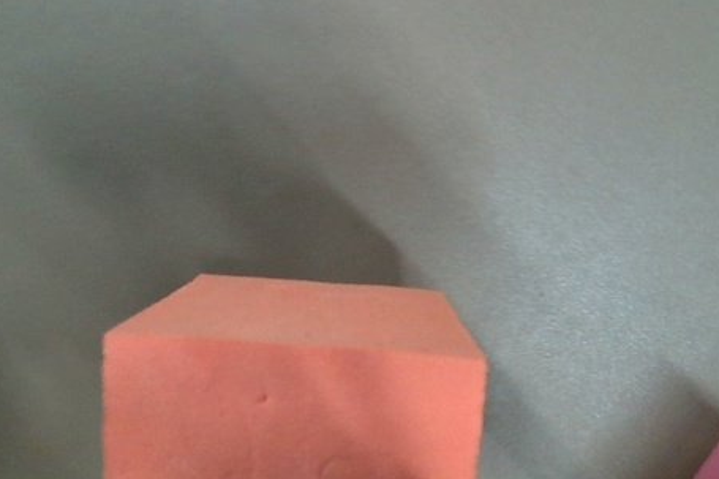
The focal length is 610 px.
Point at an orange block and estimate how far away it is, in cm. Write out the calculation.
Position in the image: (293, 421)
Edge pixels: (105, 441), (479, 441)
Size in the image = 479 - 105 = 374 px
Actual size ≈ 6.1 cm
Depth = focal length · actual size / size in the image = 610 · 6.1 / 374 = 9.9 cm
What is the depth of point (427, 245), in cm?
18.7
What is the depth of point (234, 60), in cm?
18.8
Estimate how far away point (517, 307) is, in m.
0.187
